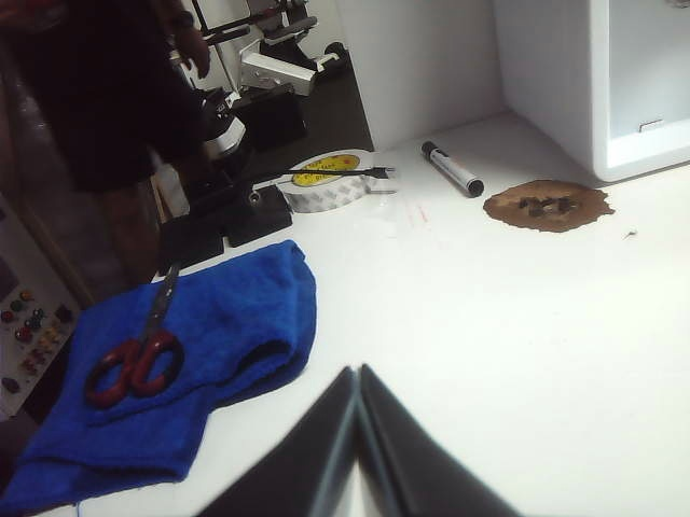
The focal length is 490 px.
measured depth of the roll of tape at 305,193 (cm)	54.5
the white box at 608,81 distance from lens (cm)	37.2
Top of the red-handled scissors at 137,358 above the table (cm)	3.1
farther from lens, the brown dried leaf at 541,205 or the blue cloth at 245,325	brown dried leaf
